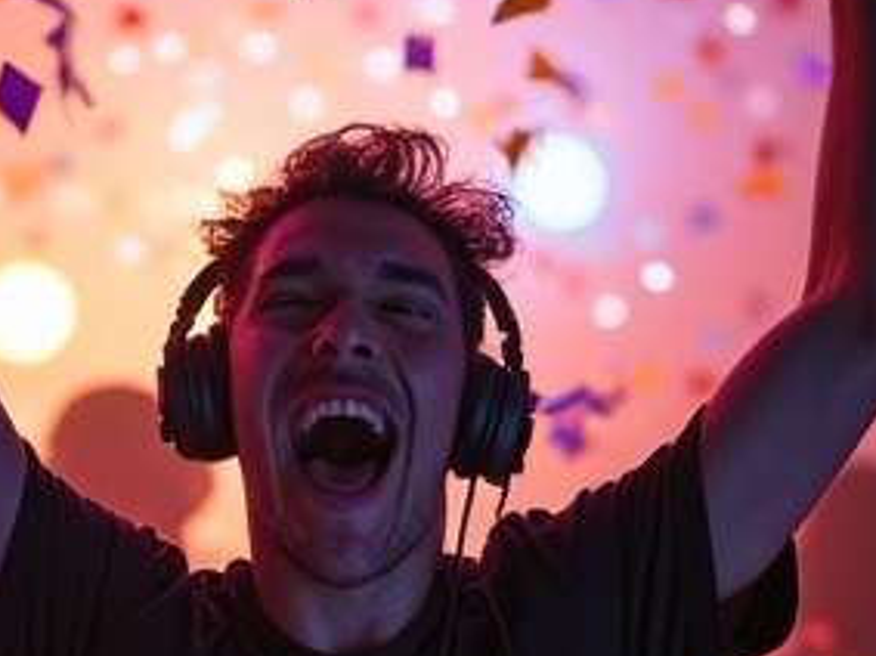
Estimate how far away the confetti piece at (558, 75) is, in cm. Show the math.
Edges: (528, 63), (585, 92)
Physical size ≈ 9.4 cm
Size in the image = sqrt((585 - 528)^2 + (92 - 63)^2) = 64 px
Focal length ≈ 2030 px
Depth = focal length * physical size / size in the image = 2030 * 9.4 / 64 = 298.2 cm
